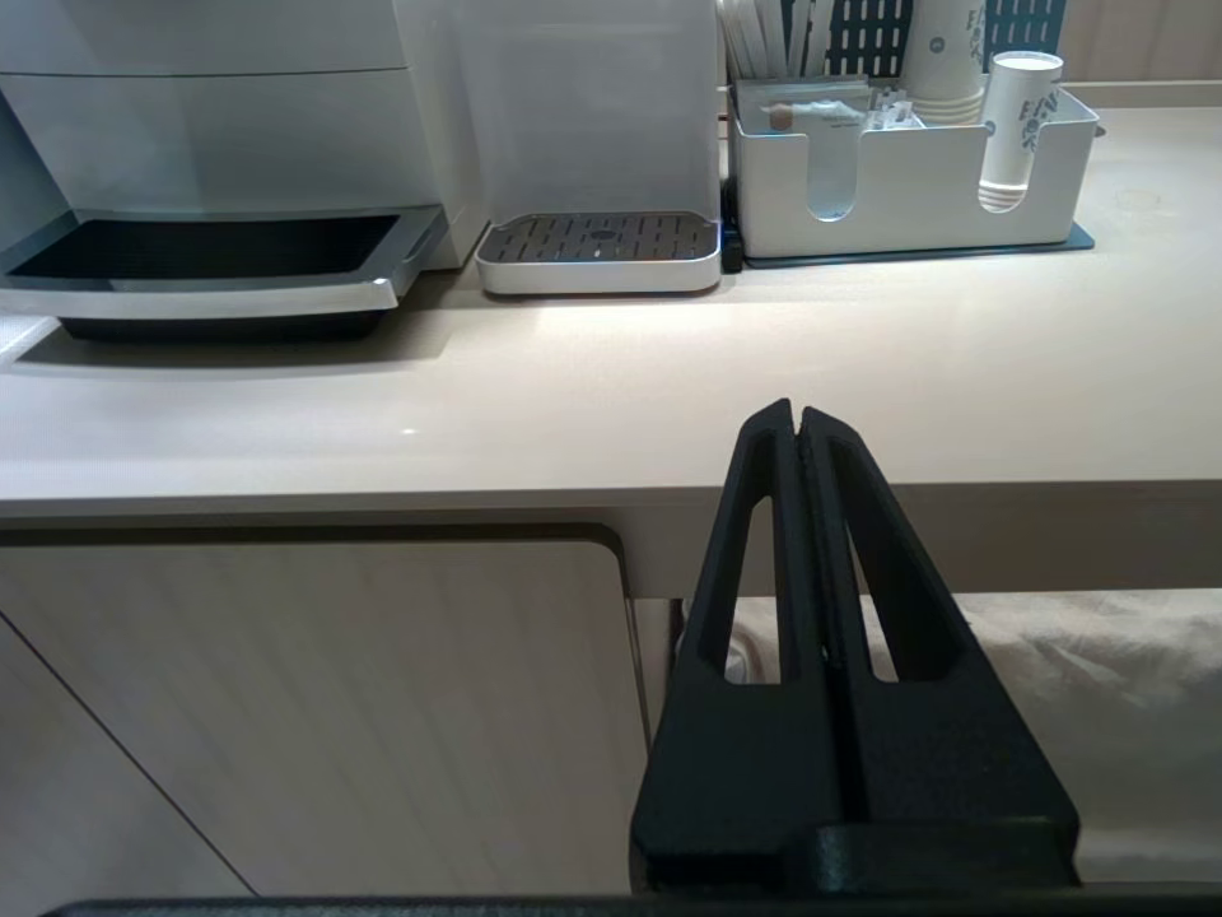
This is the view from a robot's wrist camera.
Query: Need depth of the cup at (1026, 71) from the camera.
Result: 61.9 cm
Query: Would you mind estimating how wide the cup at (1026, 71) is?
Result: 4.6 cm
